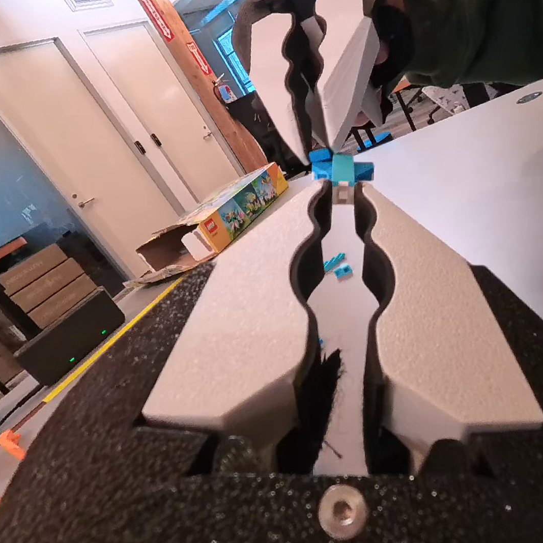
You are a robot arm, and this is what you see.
Tell me how far into the scene the point at column 350, row 81 sits, measured from the camera.
Around 159 millimeters.

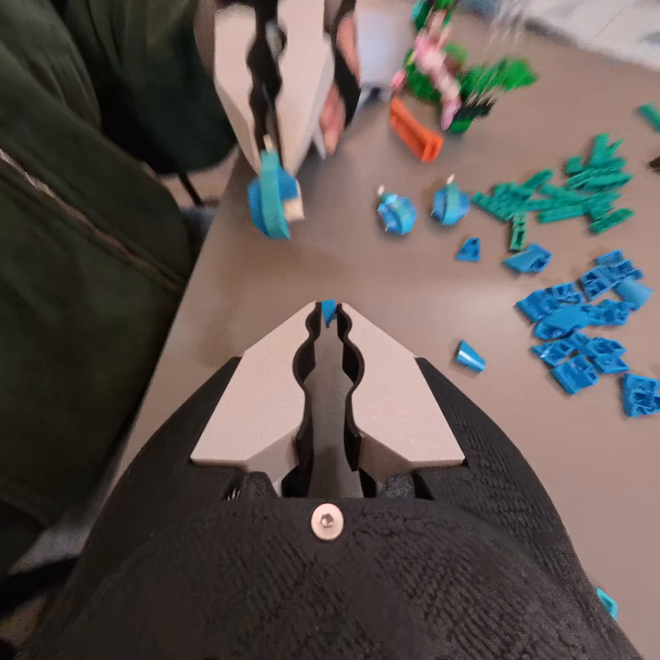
Tell me how far into the scene the rounded blue assembly at column 273, row 200 sits, measured from the camera.
Around 125 millimeters.

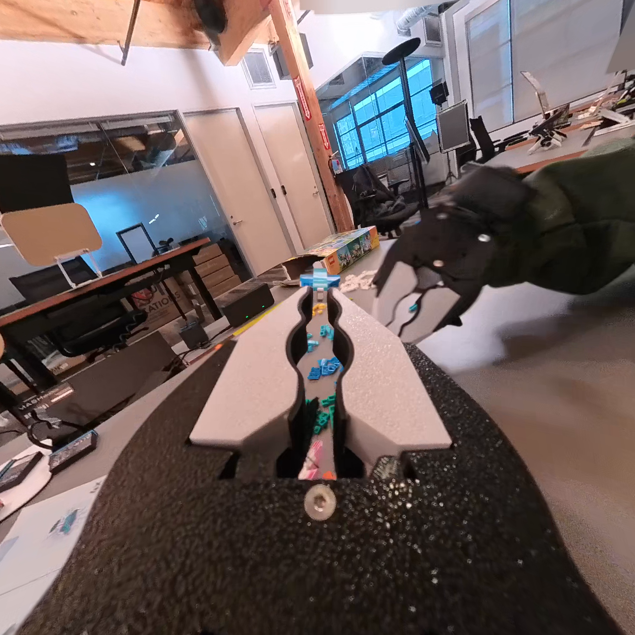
Tell me how far into the scene the grey table at column 515, row 395 sits, measured from the camera.
Around 235 millimeters.

